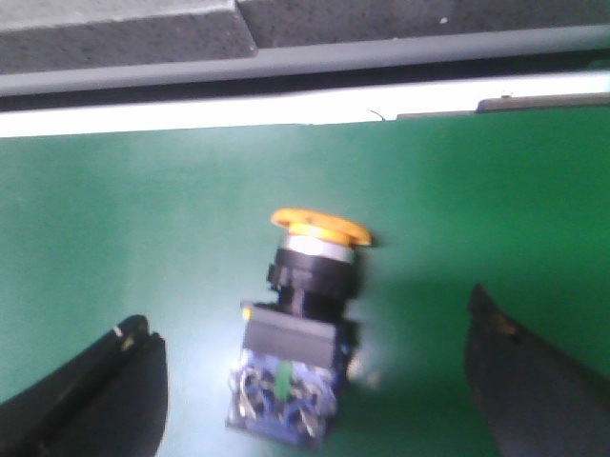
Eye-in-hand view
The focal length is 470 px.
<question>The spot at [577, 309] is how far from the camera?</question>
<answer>0.173 metres</answer>
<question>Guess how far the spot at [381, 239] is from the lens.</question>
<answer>0.190 metres</answer>
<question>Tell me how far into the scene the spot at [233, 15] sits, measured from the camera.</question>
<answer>0.212 metres</answer>
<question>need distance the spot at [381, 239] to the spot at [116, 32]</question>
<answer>0.159 metres</answer>
